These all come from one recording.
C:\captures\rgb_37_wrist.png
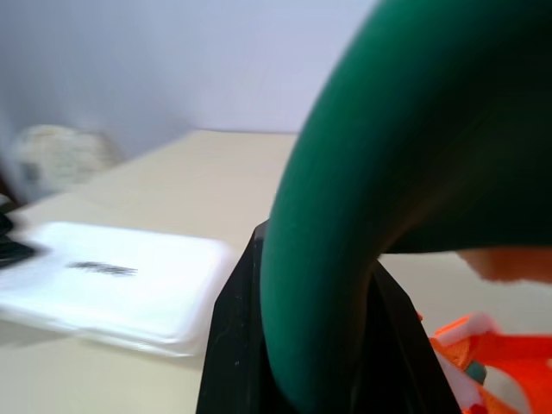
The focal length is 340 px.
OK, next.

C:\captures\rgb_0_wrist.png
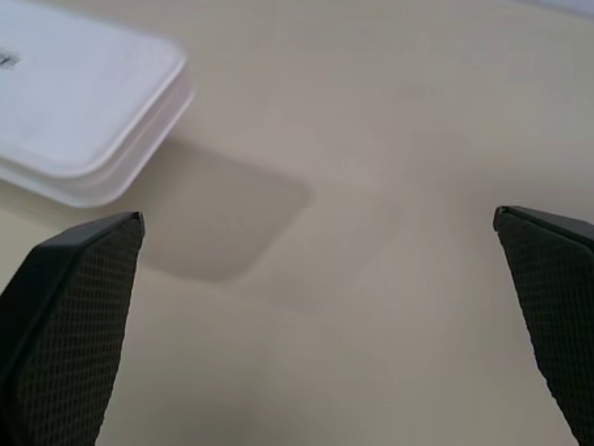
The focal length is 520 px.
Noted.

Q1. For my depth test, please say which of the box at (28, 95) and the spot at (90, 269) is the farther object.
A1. box at (28, 95)

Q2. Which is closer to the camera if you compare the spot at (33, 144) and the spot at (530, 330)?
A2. spot at (530, 330)

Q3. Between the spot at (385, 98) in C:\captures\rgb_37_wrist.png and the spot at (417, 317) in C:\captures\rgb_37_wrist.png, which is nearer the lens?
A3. spot at (385, 98) in C:\captures\rgb_37_wrist.png

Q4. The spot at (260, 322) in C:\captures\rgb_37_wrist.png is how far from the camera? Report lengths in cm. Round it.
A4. 6

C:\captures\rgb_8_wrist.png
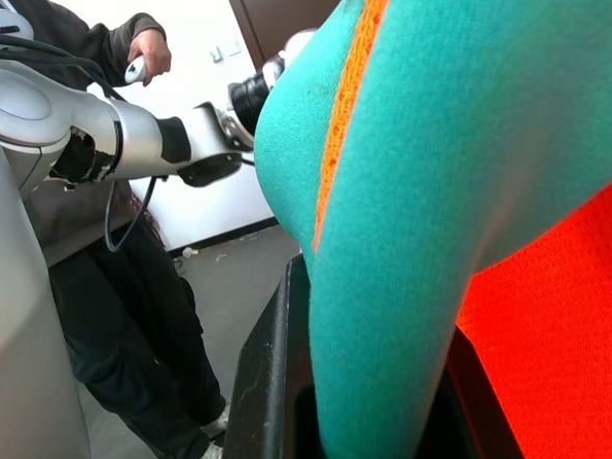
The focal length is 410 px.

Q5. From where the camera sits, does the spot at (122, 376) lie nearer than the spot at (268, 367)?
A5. nope

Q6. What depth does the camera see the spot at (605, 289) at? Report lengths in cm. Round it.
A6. 10

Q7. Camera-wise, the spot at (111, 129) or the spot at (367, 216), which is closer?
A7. spot at (367, 216)

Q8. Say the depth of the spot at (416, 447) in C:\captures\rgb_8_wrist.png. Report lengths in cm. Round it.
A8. 6

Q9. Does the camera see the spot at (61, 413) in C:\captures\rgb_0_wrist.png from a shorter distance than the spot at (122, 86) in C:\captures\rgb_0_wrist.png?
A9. yep

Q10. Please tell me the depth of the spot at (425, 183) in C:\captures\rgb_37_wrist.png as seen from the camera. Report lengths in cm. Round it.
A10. 6

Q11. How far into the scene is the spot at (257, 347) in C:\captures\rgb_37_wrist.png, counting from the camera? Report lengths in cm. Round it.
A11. 6

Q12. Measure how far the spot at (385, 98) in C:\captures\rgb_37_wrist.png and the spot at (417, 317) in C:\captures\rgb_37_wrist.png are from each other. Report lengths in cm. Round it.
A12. 5

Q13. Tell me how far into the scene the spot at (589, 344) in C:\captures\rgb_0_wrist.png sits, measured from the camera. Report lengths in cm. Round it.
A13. 8

